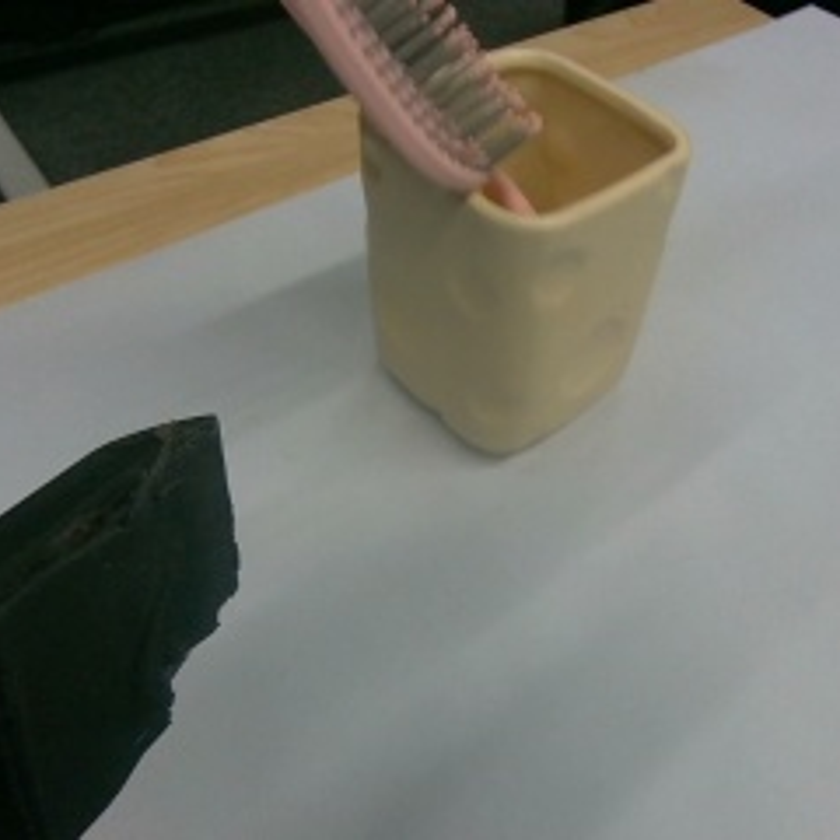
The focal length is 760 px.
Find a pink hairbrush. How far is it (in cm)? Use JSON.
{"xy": [397, 47], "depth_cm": 17.7}
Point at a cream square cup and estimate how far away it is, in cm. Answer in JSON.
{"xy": [505, 292], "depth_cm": 21.7}
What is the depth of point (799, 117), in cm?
47.4
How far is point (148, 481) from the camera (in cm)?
7.1
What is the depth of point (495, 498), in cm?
27.6
